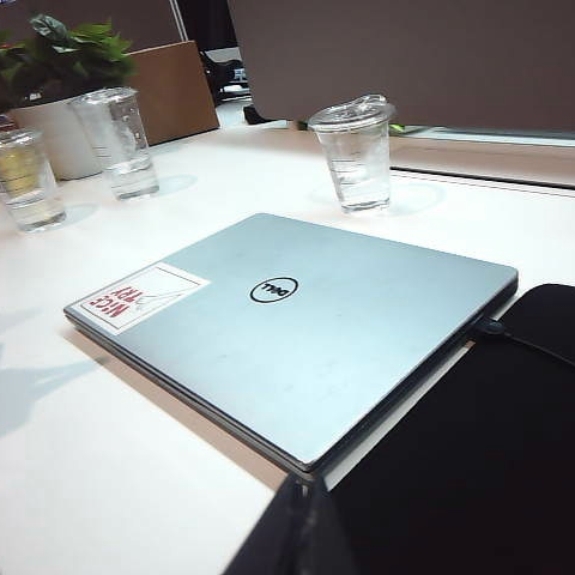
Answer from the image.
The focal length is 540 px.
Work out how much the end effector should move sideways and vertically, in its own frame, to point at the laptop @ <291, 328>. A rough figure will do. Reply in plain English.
Move the gripper 44 mm left and 147 mm down.
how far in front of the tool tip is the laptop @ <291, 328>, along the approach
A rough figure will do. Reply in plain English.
Around 252 mm forward.
